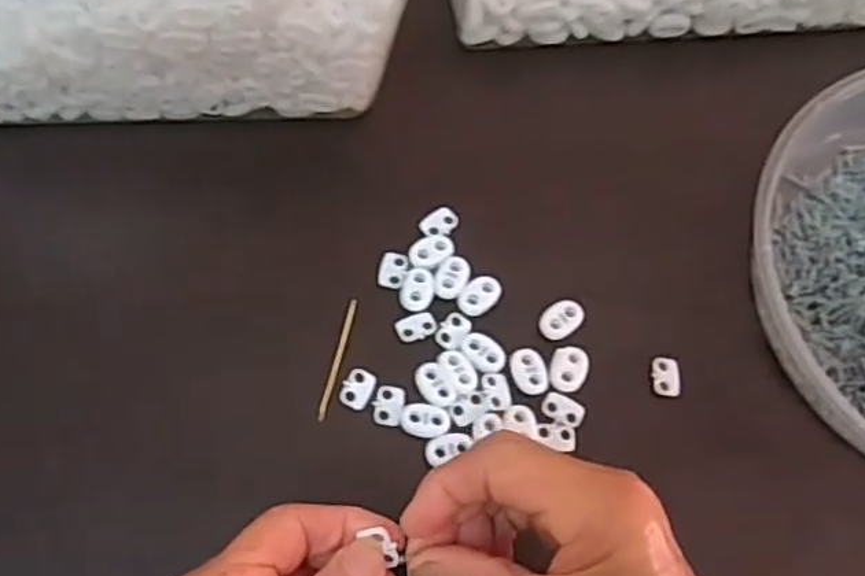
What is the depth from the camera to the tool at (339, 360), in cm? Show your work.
Edge pixels: (355, 299), (320, 422)
Actual size parallel to the image plane: about 6.0 cm
Apparent size = sqrt((355 - 320)^2 + (422 - 299)^2) = 128 px
Focal length: about 780 px
Distance = focal length * actual size / apparent size = 780 * 6.0 / 128 = 36.6 cm
